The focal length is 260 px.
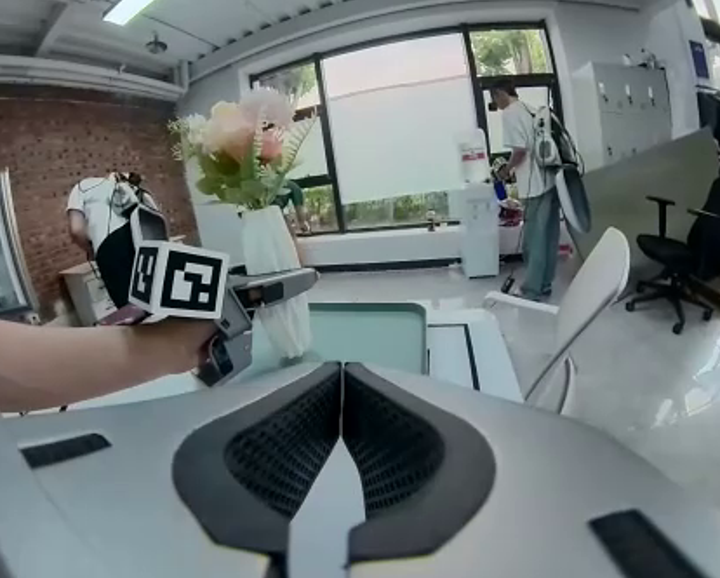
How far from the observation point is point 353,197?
9.803 ft

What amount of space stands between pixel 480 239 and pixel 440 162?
1.039 meters

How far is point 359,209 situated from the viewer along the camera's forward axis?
3044 mm

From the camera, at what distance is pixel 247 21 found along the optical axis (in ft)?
5.702

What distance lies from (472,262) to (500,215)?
0.660 meters

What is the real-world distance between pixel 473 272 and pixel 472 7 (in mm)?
2675

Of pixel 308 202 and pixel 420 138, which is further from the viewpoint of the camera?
pixel 308 202

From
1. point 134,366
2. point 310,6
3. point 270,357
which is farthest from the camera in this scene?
point 310,6

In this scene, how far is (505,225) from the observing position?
2442 millimetres

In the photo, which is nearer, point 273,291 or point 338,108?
point 273,291

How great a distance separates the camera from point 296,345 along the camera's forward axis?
372mm

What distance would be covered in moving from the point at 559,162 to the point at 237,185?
1971 mm

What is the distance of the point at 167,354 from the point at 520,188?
82.76 inches

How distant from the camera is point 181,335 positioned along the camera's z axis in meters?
0.247

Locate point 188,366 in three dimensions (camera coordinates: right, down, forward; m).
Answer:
(-0.186, 0.091, 0.261)

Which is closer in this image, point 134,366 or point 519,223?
point 134,366

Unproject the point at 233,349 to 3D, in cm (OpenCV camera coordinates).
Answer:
(-14.0, 7.1, 28.1)

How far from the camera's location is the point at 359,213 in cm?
306.3

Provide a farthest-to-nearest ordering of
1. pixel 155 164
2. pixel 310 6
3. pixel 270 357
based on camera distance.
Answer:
1. pixel 155 164
2. pixel 310 6
3. pixel 270 357

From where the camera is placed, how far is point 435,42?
2046 mm

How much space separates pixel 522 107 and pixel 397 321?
189.5 cm

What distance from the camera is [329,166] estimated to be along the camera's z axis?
2.857 meters

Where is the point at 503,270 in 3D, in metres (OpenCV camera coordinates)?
(1.419, -0.146, 2.441)
